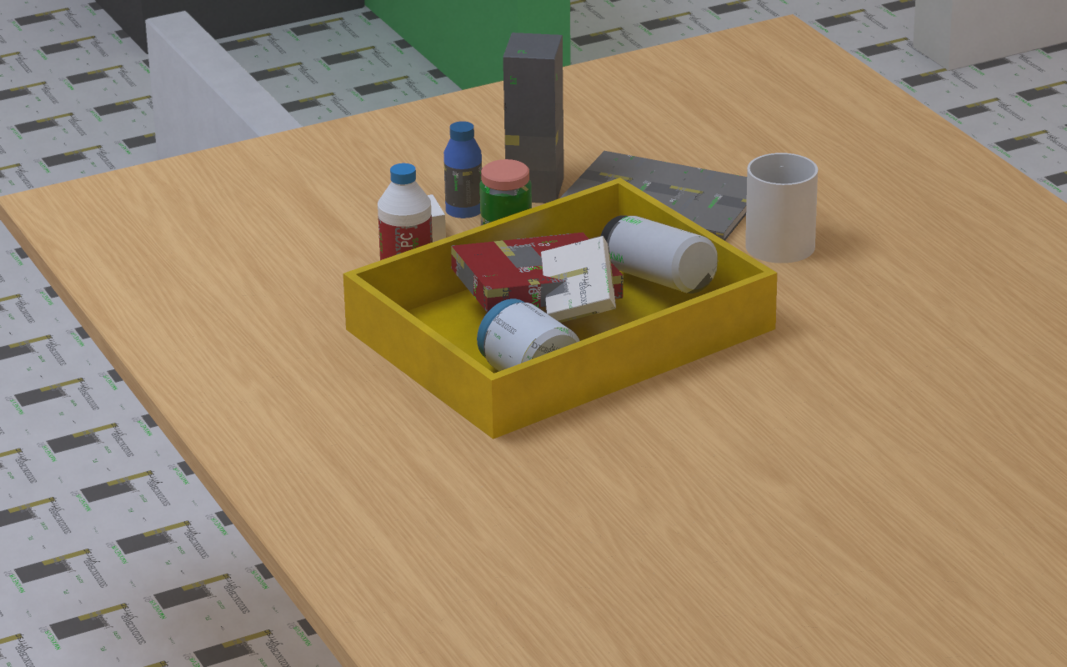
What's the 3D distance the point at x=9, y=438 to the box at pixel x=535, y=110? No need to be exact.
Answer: roughly 1.3 m
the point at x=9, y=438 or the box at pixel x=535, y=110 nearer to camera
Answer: the box at pixel x=535, y=110
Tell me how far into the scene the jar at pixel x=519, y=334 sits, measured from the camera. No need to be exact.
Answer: roughly 3.3 m
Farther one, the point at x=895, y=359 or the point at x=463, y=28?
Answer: the point at x=463, y=28
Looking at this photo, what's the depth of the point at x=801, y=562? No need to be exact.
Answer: roughly 3.1 m
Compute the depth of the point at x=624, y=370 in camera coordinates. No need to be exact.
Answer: roughly 3.4 m
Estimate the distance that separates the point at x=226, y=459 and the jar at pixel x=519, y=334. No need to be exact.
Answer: roughly 0.4 m
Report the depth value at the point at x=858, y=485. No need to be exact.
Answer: roughly 3.2 m
